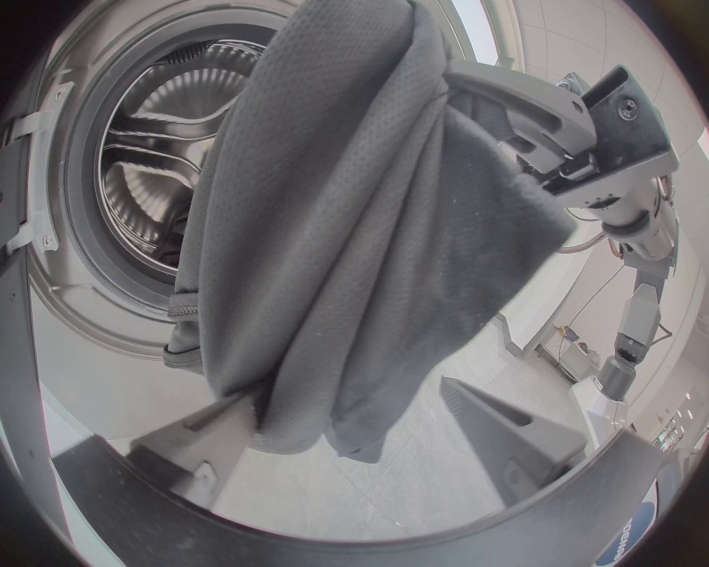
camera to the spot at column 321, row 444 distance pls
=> 378 mm
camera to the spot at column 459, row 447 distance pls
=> 470 mm
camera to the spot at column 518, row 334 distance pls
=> 1331 mm
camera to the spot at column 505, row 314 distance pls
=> 1983 mm
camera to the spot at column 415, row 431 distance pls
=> 491 mm
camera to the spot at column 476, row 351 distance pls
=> 1126 mm
